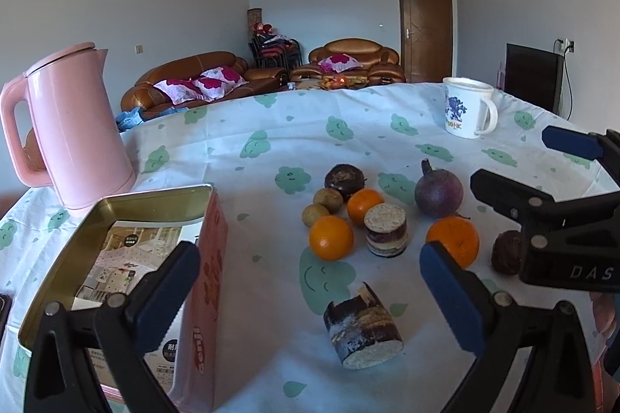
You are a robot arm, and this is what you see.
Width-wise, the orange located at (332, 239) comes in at 0.035 m.
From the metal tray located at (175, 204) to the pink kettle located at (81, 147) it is 0.174 m.
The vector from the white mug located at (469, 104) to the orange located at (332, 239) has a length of 0.350 m.
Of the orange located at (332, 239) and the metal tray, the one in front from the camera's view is the orange.
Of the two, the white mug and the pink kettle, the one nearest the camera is the pink kettle.
